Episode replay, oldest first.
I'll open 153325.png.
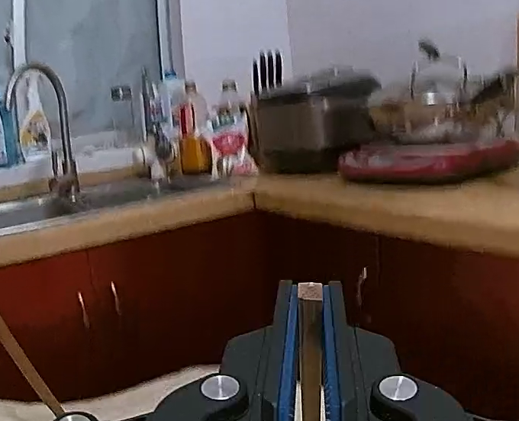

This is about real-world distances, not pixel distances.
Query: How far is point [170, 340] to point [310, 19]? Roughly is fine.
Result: 4 feet
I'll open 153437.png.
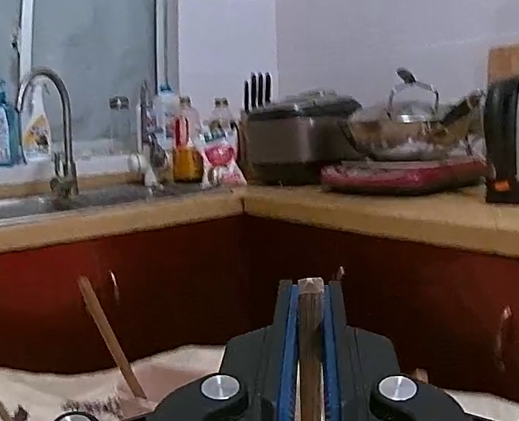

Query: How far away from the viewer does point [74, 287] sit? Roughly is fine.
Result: 3 feet
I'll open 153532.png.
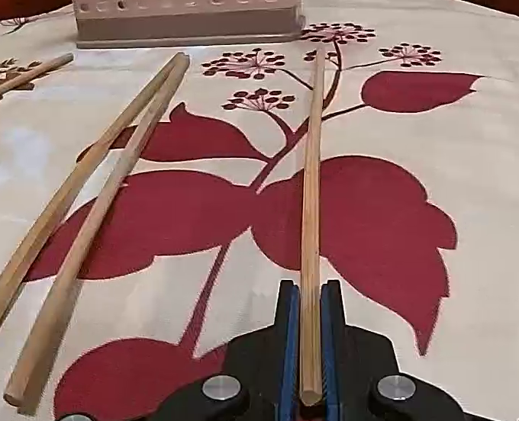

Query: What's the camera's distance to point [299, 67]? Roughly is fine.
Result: 1 foot
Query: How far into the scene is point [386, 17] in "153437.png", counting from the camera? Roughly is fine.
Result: 5 feet
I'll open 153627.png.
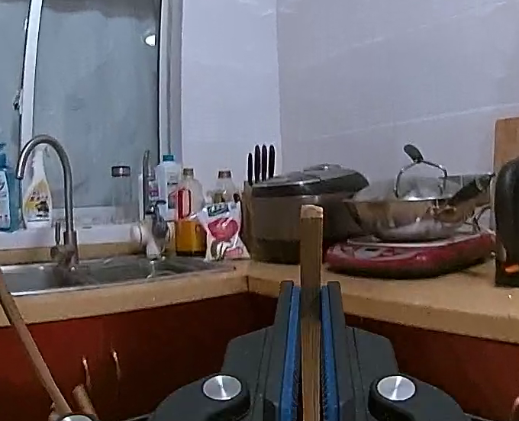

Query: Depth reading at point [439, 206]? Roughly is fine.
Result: 3 feet
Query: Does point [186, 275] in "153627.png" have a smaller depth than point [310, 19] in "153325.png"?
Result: yes
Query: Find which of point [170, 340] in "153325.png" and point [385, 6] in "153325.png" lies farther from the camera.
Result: point [385, 6] in "153325.png"
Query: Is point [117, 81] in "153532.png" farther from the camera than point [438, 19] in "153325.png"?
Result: no
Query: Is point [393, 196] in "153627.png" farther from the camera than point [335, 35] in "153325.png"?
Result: no
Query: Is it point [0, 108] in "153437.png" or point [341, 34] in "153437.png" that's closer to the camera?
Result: point [0, 108] in "153437.png"
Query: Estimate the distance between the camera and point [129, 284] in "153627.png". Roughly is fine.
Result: 3 feet
